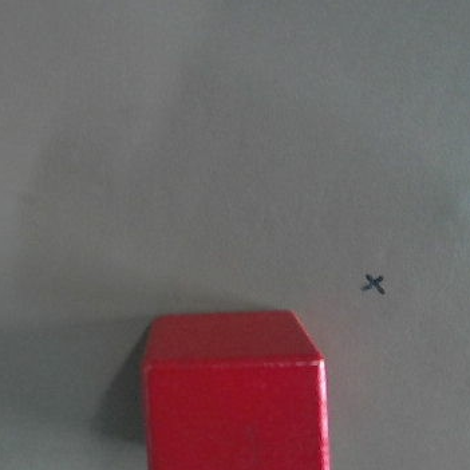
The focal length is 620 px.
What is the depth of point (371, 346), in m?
0.213
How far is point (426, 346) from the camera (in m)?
0.211
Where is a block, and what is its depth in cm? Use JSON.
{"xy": [233, 380], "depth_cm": 16.7}
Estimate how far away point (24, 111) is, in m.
0.216
